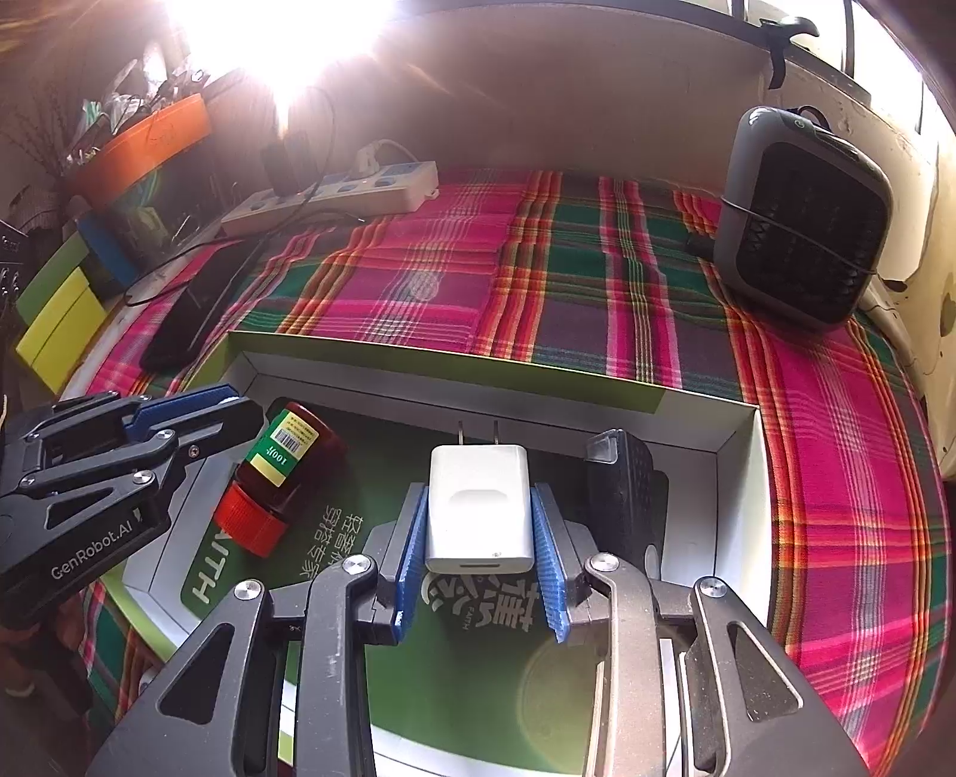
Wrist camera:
The 3D distance between the white power strip seen at column 400, row 187 and the white charger plug seen at column 479, row 497 comes to 272 mm.
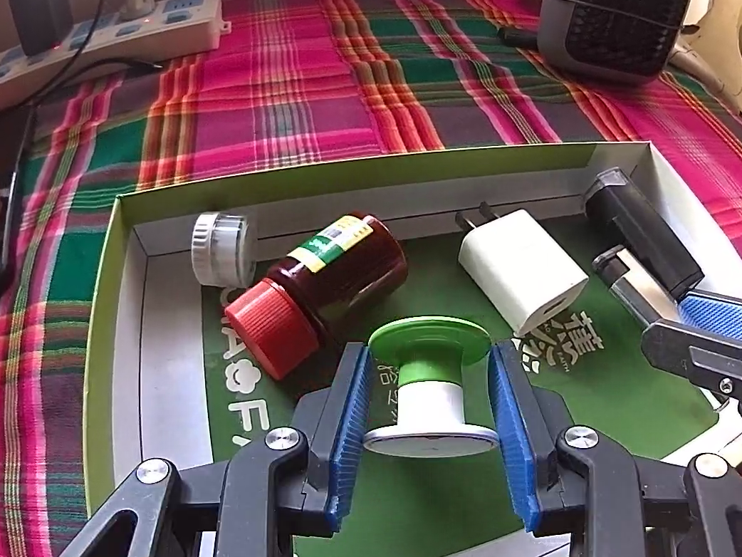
The 3D distance between the red-capped bottle seen at column 342, row 269 and the white charger seen at column 528, row 276 comes to 65 mm.
